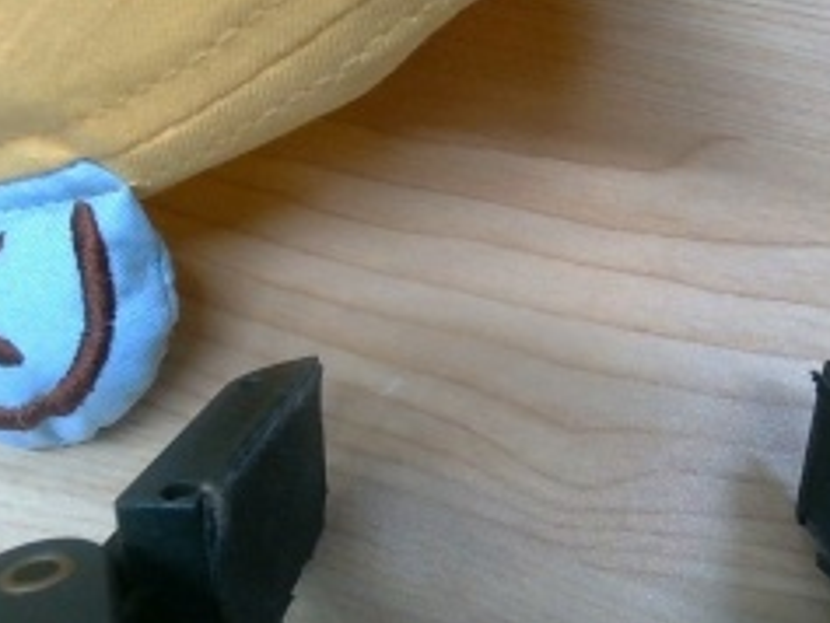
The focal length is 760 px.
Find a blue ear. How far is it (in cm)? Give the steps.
Pixel: (29, 285)
Edge pixels: (3, 184), (63, 443)
Apparent span = √((63 − 3)² + (443 − 184)²) = 266 px
Physical span ≈ 3.6 cm
Depth = focal length × physical span / apparent span = 760 × 3.6 / 266 = 10.3 cm
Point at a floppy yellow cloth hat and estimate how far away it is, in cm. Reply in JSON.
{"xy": [8, 92], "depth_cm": 9.4}
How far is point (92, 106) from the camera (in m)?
0.095
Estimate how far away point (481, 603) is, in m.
0.101
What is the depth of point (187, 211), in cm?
13.3
